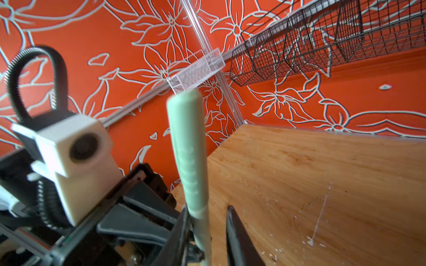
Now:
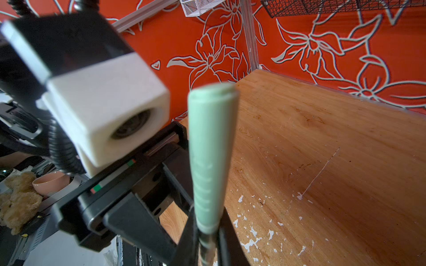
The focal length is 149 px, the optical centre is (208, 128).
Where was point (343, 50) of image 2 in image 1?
[304, 99]
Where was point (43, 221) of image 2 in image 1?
out of view
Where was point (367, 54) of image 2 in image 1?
[323, 99]
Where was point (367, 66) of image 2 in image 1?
[327, 106]
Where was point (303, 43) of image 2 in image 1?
[272, 98]
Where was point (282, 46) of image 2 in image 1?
[257, 104]
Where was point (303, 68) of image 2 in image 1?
[280, 117]
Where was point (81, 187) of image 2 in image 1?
moved
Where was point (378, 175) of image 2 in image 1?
[376, 200]
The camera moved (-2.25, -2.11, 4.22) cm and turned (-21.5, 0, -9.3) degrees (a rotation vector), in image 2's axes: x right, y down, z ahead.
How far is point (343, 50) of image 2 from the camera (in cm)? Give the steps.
In image 1: (304, 99)
Lens distortion: small, but non-square pixels can throw off triangulation
Estimated depth ≈ 47.4 cm
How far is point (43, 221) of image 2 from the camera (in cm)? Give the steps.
In image 1: out of view, so can't triangulate
Estimated depth ≈ 61.9 cm
